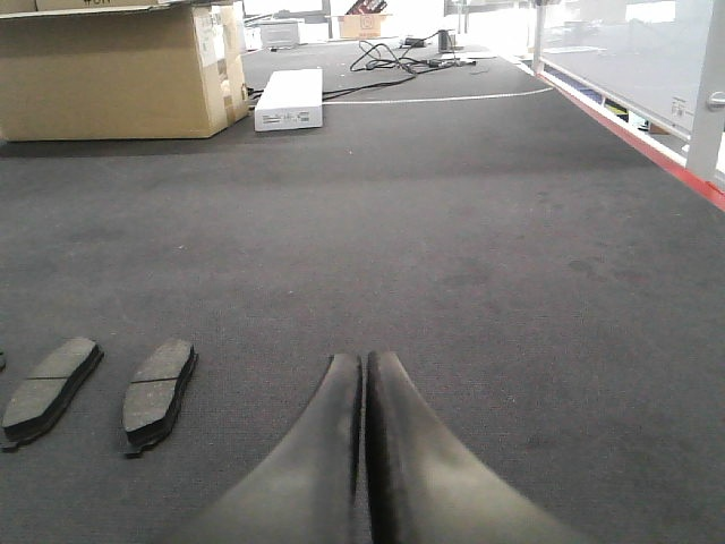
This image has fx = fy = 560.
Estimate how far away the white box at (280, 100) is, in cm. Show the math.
Real size ≈ 14.4 cm
Edge pixels: (259, 100), (321, 100)
Apparent size = 321 − 259 = 62 px
Distance = focal length × real size / apparent size = 560 × 14.4 / 62 = 130.1 cm
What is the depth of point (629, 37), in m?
1.10
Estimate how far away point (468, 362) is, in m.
0.42
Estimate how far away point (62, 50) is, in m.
1.10
